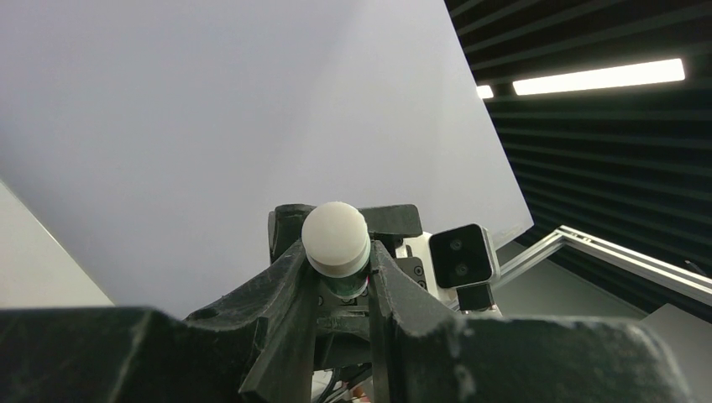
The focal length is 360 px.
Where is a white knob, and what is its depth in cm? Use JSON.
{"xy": [334, 230], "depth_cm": 9.8}
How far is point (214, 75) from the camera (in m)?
0.722
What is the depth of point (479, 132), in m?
0.884
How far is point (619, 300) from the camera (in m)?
2.987
